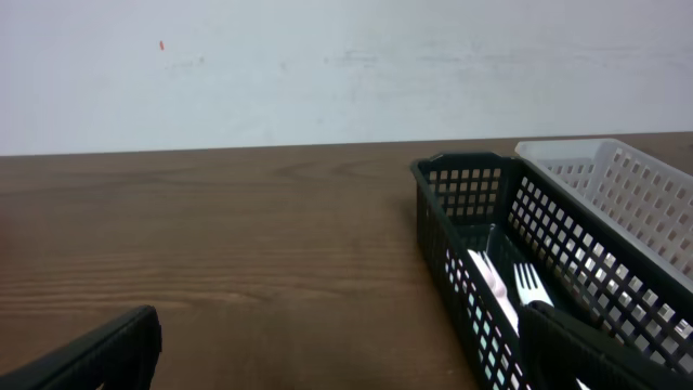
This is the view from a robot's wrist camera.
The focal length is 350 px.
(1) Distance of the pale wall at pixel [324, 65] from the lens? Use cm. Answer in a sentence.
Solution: The distance between the camera and the pale wall at pixel [324, 65] comes out to 54.8cm.
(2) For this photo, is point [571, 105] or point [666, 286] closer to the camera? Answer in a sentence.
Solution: Between point [666, 286] and point [571, 105], the nearer to the camera turns out to be point [666, 286].
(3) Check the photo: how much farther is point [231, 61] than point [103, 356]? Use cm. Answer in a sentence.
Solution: Compared with point [103, 356], point [231, 61] is farther from the lens by 46.6cm.
